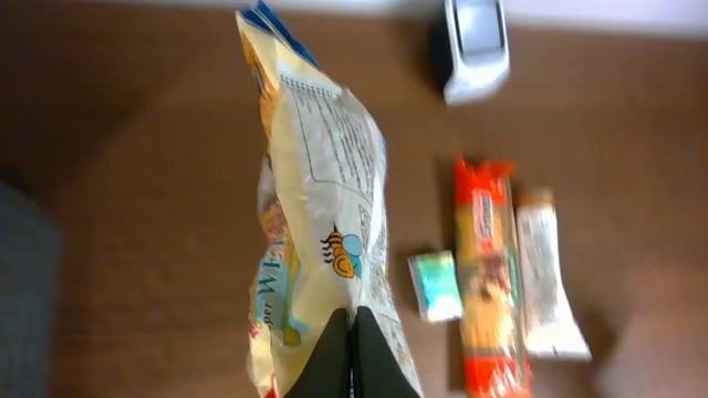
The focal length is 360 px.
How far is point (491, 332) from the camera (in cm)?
43.7
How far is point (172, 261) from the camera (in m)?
0.409
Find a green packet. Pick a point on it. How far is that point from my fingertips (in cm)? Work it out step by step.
Where the fingertips would meet: pixel (351, 326), depth ≈ 9.5 cm
Green packet: pixel (434, 278), depth ≈ 43.8 cm
Forward = object depth − fingertip depth = 43.8 − 9.5 = 34.3 cm
Right of the fingertips ≈ 9.7 cm
Down from the fingertips ≈ 6.2 cm
Straight-line distance = √(forward² + right² + down²) = √(34.3² + 9.7² + 6.2²) = 36.2 cm
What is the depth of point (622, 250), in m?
0.546
